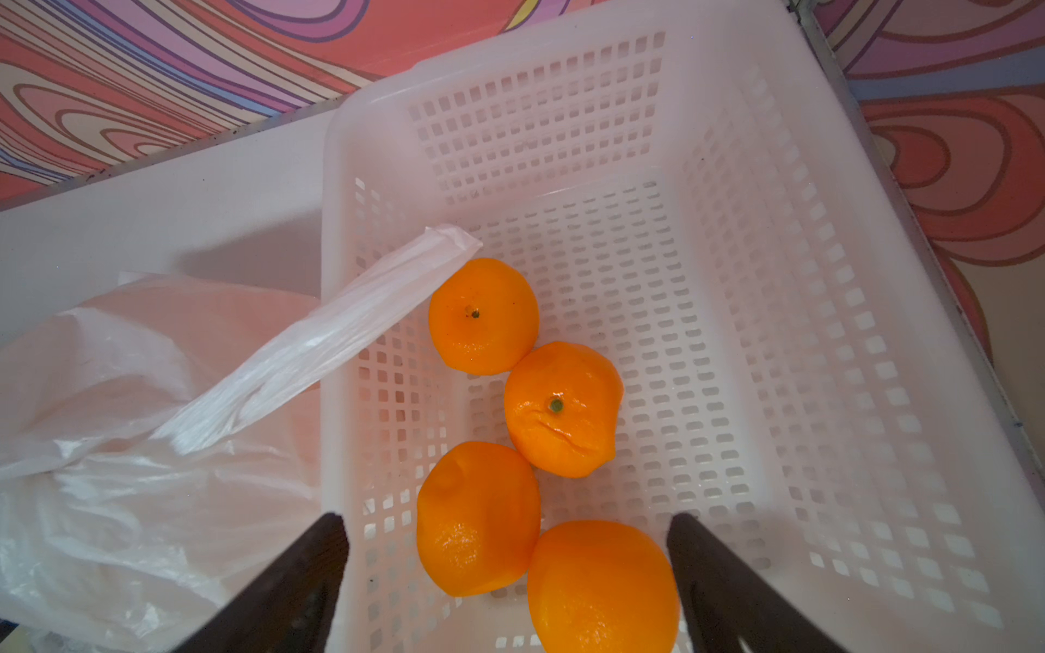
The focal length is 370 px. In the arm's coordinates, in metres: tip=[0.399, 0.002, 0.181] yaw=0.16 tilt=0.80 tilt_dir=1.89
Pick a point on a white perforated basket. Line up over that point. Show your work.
White perforated basket: at (736, 284)
Spot straight below the gripper: (542, 489)
Gap right in the picture ≈ 0.130 m
Gap up in the picture ≈ 0.119 m
Picture right, in the arm's axes = (cos(yaw), sin(yaw)) = (cos(0.16), sin(0.16)) = (0.987, 0.159)
Picture up, in the arm's axes = (-sin(yaw), cos(yaw)) = (-0.159, 0.987)
Move = gap right × picture right + gap up × picture up = 0.130 × (0.987, 0.159) + 0.119 × (-0.159, 0.987) = (0.109, 0.138) m
Goal = tip + move = (0.399, 0.002) + (0.109, 0.138) = (0.508, 0.140) m
Distance to move = √(0.109² + 0.138²) = 0.176 m
Lined up to begin with (within 0.02 m)? 0.176 ≥ 0.02, so no
